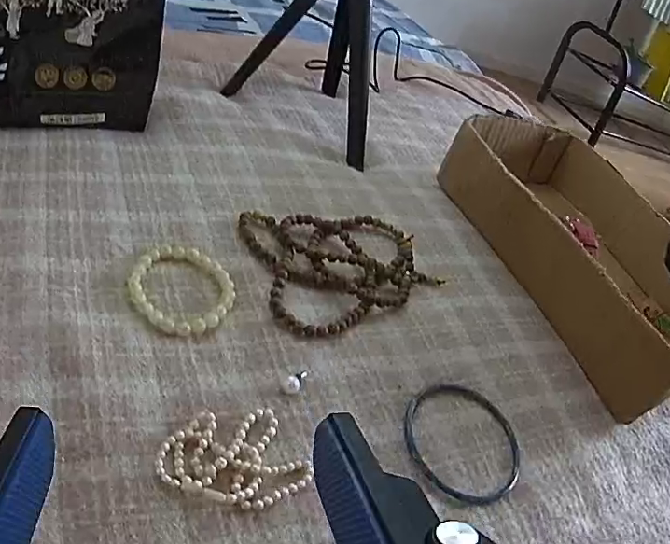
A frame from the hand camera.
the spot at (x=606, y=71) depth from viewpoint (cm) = 188.4
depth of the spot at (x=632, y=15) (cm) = 190.4
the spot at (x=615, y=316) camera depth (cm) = 33.4
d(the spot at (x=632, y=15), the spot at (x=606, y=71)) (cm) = 32.4
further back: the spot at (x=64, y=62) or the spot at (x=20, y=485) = spot at (x=64, y=62)
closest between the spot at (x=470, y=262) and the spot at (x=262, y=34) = spot at (x=470, y=262)
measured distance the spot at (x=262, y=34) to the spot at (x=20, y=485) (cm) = 69.9
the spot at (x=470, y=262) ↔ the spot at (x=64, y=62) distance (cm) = 31.4
